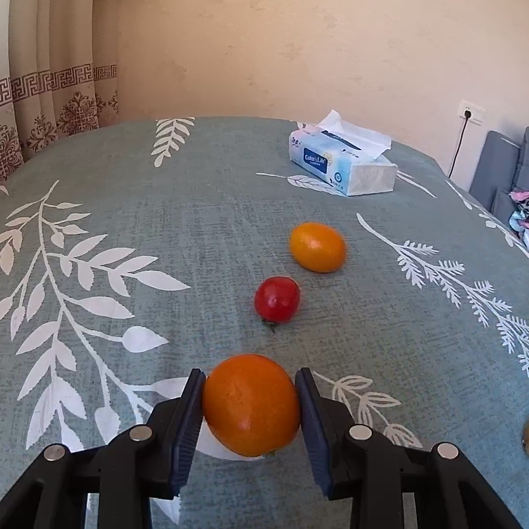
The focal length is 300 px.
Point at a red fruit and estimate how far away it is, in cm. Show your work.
Location: (276, 299)
Edges: (277, 276), (277, 324)
Span in the image = 324 − 276 = 48 px
Real span ≈ 2.9 cm
Distance from the camera = focal length × real span ÷ span in the image = 300 × 2.9 ÷ 48 = 18.1 cm
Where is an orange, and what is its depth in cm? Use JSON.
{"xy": [251, 405], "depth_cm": 9.9}
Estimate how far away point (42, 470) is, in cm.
5.3
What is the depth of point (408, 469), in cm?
6.2
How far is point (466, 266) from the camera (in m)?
0.256
